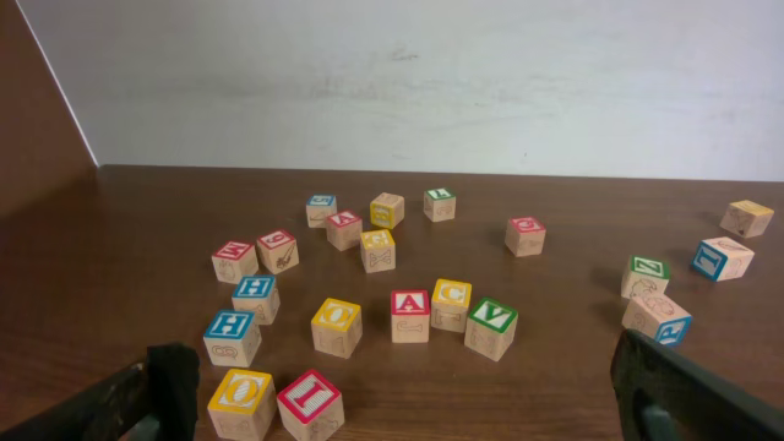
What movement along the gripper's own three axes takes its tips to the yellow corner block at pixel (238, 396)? Left 10 cm, down 13 cm, forward 10 cm
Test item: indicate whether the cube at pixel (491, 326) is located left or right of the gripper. Right
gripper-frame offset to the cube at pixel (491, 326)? Right 7 cm, down 13 cm, forward 16 cm
